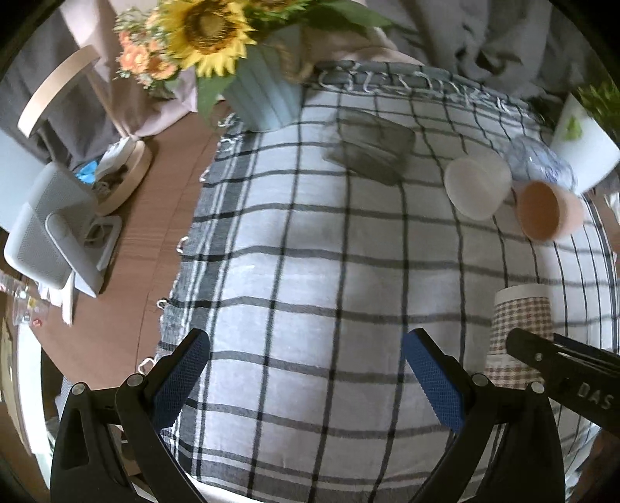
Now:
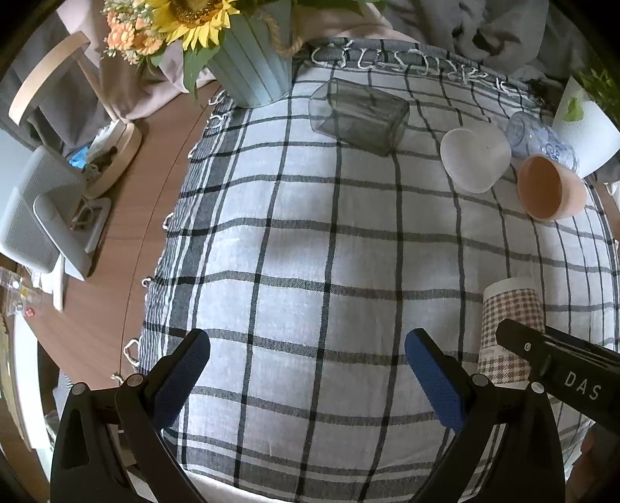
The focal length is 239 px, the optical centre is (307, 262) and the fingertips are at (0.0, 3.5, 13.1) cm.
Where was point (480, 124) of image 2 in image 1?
[482, 149]
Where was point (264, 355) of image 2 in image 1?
[279, 376]
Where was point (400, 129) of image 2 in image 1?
[407, 158]
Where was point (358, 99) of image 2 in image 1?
[366, 130]
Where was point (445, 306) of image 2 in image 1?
[446, 329]
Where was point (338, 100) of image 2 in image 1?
[346, 131]
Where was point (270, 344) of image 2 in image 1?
[285, 365]
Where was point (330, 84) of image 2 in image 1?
[339, 113]
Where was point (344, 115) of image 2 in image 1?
[353, 145]
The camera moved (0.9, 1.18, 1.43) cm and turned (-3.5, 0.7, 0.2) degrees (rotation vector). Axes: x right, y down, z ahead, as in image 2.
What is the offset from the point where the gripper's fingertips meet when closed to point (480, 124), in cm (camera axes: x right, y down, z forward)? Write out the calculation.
Same point in image 1: (482, 149)
Lens distortion: too large to triangulate
Estimated depth ≈ 16.0 cm
Right of the camera ≈ 17.3 cm
Down from the camera ≈ -13.8 cm
From the fingertips = (right, down, depth) - fingertips = (17.3, -13.8, 16.0) - (0.0, 3.5, 13.1) = (17.3, -17.3, 2.9) cm
Would the fingertips close on that exact spot? no
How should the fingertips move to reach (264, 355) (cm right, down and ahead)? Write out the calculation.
Same point in image 1: (279, 376)
Lens distortion: too large to triangulate
Estimated depth ≈ 18.2 cm
Right of the camera ≈ -3.5 cm
Down from the camera ≈ 7.6 cm
From the fingertips = (right, down, depth) - fingertips = (-3.5, 7.6, 18.2) - (0.0, 3.5, 13.1) = (-3.5, 4.1, 5.1) cm
Would the fingertips close on that exact spot? no
